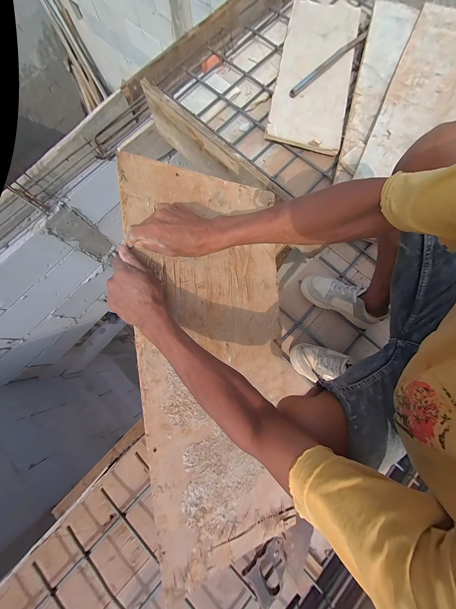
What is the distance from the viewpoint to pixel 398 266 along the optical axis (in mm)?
412

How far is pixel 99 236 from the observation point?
106.4cm

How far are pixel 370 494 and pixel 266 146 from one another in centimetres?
105.4

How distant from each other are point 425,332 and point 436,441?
290 millimetres

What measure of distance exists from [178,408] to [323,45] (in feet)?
5.001

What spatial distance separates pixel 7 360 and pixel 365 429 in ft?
5.968

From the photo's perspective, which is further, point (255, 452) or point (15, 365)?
point (15, 365)

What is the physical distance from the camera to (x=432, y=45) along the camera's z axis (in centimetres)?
80.7

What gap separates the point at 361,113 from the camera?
30.40 inches

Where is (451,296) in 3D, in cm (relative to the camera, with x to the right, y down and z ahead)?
(43.3, -1.6, 37.4)

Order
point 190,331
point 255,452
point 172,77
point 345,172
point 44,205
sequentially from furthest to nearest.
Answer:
point 172,77 → point 44,205 → point 345,172 → point 190,331 → point 255,452

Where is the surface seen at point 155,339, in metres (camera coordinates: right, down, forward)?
(-0.117, 0.057, 0.315)

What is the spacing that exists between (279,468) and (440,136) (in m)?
0.524

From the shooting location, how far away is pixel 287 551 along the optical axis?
19.99 inches

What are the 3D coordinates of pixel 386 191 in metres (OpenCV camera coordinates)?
(0.184, -0.130, 0.226)

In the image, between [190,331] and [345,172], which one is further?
[345,172]

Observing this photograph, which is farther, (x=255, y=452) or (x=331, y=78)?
(x=331, y=78)

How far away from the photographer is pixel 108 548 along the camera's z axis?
54.0 cm

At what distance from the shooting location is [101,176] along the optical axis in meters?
0.900

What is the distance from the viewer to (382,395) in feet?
1.054

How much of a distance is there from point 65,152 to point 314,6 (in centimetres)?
136.1

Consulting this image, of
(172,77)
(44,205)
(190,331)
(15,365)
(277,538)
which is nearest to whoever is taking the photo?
(190,331)

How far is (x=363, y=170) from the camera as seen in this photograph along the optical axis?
0.671m
